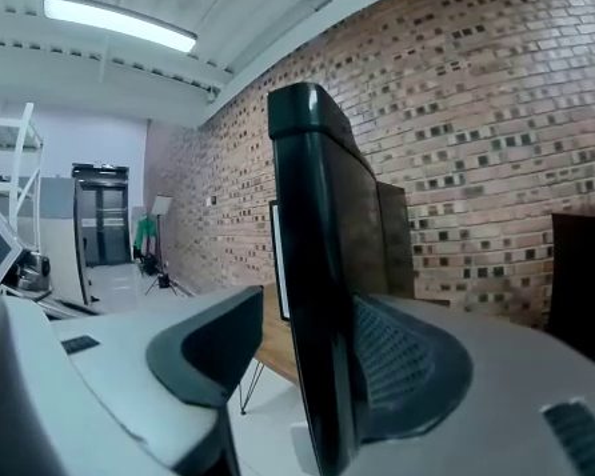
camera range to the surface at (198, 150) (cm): 242
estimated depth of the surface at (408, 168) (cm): 85
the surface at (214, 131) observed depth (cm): 209
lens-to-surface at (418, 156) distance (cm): 81
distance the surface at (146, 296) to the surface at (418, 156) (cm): 420
